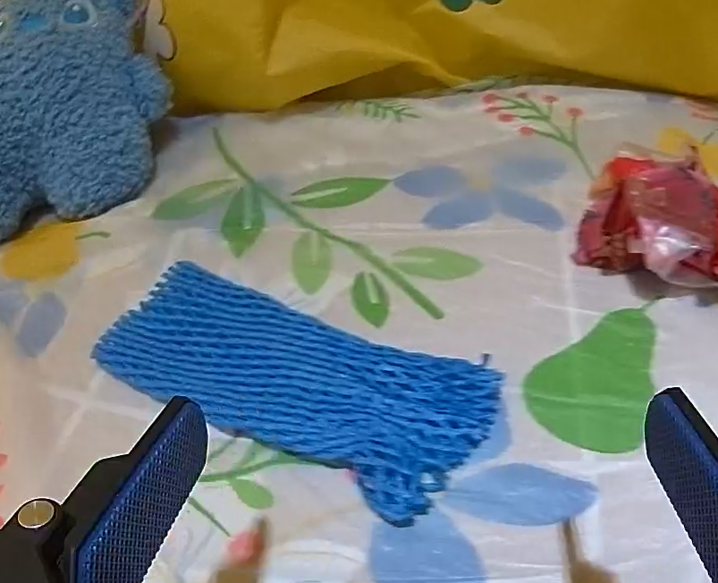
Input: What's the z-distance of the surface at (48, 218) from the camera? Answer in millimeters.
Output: 327 mm.
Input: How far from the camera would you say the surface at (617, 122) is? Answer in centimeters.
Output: 34.4 cm.
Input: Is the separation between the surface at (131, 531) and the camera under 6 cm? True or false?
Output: False.
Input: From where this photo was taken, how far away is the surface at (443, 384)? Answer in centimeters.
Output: 21.5 cm.
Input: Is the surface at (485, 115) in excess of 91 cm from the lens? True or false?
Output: False.
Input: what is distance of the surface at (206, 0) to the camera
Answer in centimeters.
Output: 31.0 cm.
